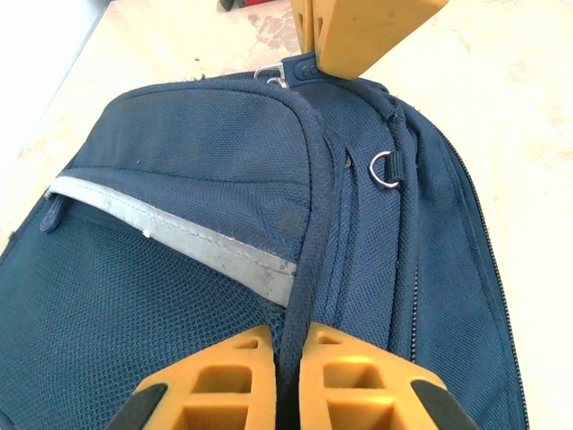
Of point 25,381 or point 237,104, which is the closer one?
point 237,104

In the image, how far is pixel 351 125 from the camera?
4.77 inches

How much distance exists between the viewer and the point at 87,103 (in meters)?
0.476

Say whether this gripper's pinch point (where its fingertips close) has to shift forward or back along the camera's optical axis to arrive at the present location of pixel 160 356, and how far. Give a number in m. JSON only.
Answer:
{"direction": "forward", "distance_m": 0.032}

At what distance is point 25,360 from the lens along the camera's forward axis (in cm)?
16.6

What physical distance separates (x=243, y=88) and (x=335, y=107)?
0.033 m

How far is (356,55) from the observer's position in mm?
114

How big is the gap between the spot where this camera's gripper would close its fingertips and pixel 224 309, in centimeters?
2.9

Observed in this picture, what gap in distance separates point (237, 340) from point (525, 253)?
0.206 m

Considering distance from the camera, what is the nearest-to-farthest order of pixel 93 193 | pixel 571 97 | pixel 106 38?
1. pixel 93 193
2. pixel 571 97
3. pixel 106 38

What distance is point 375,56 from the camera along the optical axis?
0.115 meters

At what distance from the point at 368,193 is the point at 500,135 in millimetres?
198

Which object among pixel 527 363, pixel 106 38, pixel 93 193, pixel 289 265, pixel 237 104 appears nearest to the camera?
pixel 289 265

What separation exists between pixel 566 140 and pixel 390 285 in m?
0.216

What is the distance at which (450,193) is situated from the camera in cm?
15.7

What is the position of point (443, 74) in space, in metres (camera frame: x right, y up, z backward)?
(0.138, 0.118, -0.297)

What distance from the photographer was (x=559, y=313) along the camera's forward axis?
19.2cm

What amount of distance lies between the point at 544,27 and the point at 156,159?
1.093 feet

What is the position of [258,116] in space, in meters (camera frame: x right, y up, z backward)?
(-0.007, 0.029, -0.105)

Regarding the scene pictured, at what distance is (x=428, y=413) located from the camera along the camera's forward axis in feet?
0.177

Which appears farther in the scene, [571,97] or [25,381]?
[571,97]

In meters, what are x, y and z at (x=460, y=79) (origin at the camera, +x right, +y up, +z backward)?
(0.148, 0.111, -0.289)

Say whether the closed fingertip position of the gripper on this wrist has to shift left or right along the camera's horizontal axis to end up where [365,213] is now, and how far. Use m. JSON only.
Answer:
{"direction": "right", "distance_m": 0.026}

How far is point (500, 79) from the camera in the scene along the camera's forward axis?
0.276 meters

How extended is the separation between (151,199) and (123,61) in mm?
473

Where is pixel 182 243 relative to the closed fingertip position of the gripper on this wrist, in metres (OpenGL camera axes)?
(-0.031, 0.025, -0.010)

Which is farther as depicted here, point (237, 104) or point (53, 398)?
point (53, 398)
